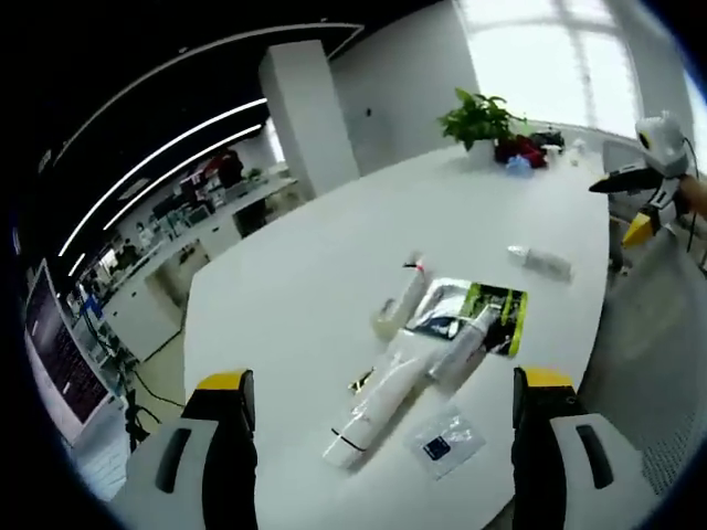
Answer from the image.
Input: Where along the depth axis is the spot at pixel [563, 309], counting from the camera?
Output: 26.0 cm.
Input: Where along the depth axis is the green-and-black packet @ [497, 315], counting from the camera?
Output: 29.6 cm.
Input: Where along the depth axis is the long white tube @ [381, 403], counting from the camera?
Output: 22.2 cm.
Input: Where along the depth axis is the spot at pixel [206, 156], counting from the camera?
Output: 373.7 cm.
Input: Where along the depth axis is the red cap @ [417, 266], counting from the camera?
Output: 38.2 cm.
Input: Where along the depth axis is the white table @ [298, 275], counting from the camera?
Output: 53.7 cm.
